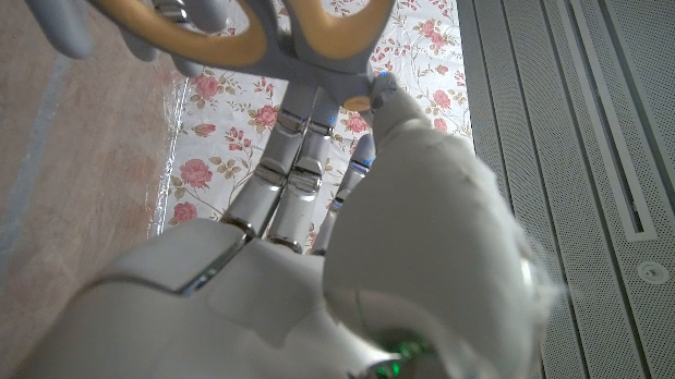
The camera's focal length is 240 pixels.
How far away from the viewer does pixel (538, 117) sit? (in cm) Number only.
126.4
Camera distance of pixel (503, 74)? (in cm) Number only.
147.3
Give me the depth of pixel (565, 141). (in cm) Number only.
113.0
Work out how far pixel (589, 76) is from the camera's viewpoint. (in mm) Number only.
1072
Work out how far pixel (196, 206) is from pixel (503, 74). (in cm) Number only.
175.5
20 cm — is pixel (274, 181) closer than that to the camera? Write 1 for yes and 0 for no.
1
